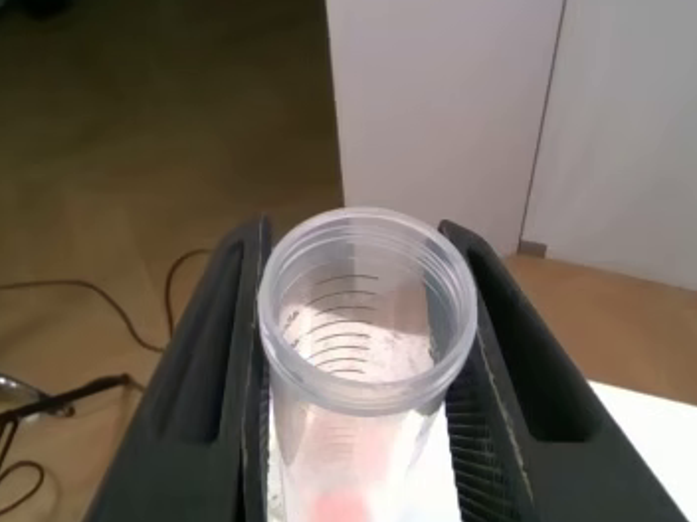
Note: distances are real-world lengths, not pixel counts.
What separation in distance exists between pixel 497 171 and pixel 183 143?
1.081 metres

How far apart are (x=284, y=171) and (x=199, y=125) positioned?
1.275 ft

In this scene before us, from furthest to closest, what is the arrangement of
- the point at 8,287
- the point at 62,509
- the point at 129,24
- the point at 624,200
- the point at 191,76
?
the point at 129,24, the point at 191,76, the point at 8,287, the point at 624,200, the point at 62,509

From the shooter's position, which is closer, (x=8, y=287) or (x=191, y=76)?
(x=8, y=287)

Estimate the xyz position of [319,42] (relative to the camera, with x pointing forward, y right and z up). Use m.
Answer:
(2.295, -0.107, 0.783)

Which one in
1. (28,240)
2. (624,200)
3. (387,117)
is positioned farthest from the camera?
(28,240)

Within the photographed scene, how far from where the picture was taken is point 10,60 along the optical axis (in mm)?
2433

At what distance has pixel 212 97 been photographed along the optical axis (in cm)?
213.0

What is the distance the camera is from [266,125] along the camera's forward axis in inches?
78.81

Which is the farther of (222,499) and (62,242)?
(62,242)

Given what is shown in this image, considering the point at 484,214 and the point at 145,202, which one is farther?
the point at 145,202

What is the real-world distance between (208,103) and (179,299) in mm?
840

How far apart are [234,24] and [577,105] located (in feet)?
5.355

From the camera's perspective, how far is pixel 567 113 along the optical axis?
1.221 metres

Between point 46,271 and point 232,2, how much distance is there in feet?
4.720

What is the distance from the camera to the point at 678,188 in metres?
1.250

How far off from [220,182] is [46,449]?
0.878 metres

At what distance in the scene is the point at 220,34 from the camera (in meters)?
2.405

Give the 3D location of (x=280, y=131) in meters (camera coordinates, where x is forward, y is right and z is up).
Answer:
(1.979, -0.215, 0.402)

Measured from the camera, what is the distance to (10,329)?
1.539 meters

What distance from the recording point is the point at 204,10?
2.539 metres

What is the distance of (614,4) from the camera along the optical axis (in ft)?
3.453

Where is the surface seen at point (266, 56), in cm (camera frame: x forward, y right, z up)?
(226.8, -29.6, 73.1)
